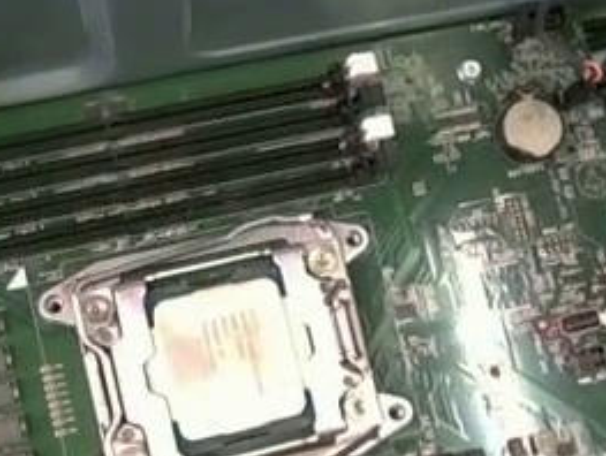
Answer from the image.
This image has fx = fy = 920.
What depth does the camera see pixel <88, 47> at?
=> around 0.267 m
Give me the depth of pixel <353, 335>.
=> around 0.280 m
Please report the distance between the lens and pixel <54, 378>.
=> around 0.269 m
How far from pixel <88, 374> is pixel <199, 176>?
=> around 0.069 m
Give the 3D distance separating pixel <284, 385> and pixel <353, 335>.
=> around 0.027 m
Please tell me the depth of pixel <220, 401> as seen from the camera.
=> around 0.267 m
camera to pixel <88, 374> distance pls
=> around 0.268 m
